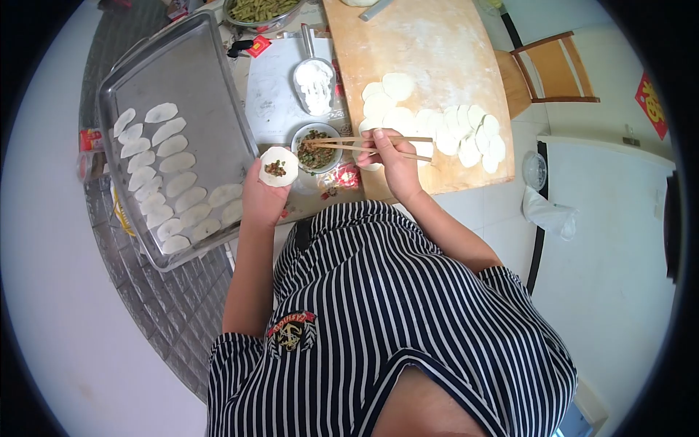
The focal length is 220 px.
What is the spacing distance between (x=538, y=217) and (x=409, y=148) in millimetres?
1962

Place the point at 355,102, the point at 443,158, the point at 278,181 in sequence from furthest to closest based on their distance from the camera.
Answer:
1. the point at 443,158
2. the point at 355,102
3. the point at 278,181

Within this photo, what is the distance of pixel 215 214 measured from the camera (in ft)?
1.66

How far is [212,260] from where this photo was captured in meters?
1.08

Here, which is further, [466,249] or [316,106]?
[316,106]

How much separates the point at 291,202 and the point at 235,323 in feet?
1.11

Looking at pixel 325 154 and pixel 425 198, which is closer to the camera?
pixel 425 198

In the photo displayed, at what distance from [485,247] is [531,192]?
183.5 centimetres

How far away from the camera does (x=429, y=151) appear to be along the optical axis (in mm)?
519

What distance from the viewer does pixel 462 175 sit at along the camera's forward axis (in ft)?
1.83

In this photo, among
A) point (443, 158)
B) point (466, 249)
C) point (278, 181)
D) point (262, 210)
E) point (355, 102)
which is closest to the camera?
point (466, 249)

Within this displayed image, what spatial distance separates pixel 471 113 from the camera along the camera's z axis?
19.36 inches

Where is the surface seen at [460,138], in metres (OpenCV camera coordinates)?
(0.326, -0.238, 0.509)

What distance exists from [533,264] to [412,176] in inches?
101.05

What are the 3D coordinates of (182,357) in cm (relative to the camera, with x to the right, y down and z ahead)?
(-60.5, 50.5, 58.3)

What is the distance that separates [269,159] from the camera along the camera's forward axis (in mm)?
403

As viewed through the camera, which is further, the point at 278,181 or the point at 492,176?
the point at 492,176

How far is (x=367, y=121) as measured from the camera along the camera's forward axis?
481 millimetres

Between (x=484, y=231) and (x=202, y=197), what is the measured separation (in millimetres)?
1837

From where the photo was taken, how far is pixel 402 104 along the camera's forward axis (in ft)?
1.56

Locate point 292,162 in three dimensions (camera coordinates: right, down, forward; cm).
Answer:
(-9.3, -12.3, 41.4)

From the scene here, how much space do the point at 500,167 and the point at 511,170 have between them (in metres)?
0.06

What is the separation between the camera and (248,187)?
374mm
